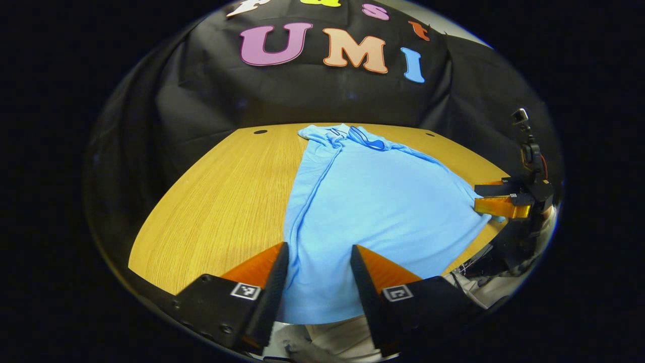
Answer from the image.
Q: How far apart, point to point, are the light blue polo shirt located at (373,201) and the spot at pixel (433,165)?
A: 22.2 centimeters
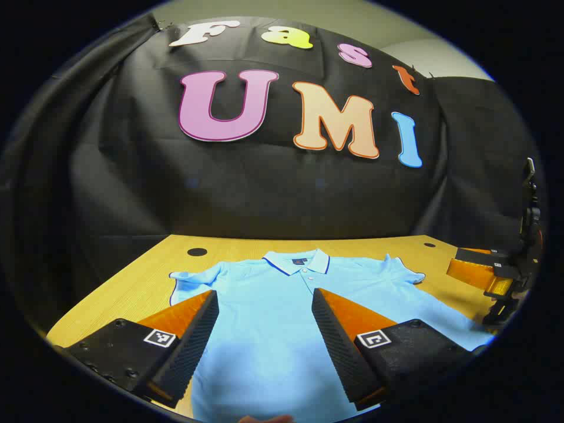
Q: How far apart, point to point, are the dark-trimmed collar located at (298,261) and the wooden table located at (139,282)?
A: 35.3 centimeters
